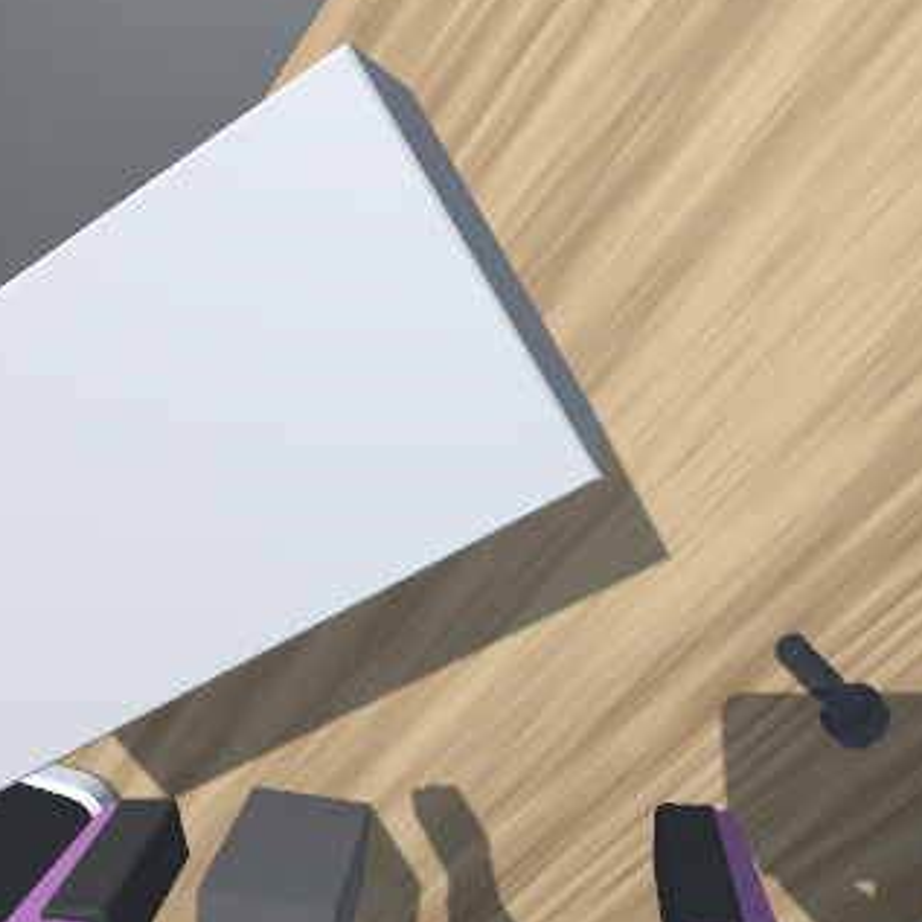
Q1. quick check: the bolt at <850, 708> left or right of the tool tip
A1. The answer is right.

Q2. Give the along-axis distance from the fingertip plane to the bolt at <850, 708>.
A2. Close to 56 millimeters.

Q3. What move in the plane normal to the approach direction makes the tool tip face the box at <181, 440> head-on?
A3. Correction is 41 millimeters to the left and 52 millimeters up.

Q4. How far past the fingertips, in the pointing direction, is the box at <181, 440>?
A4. 28 millimeters forward.

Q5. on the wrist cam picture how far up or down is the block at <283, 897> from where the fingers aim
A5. Go 62 millimeters down.

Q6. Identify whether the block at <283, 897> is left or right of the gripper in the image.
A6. For the block at <283, 897>, it's left.

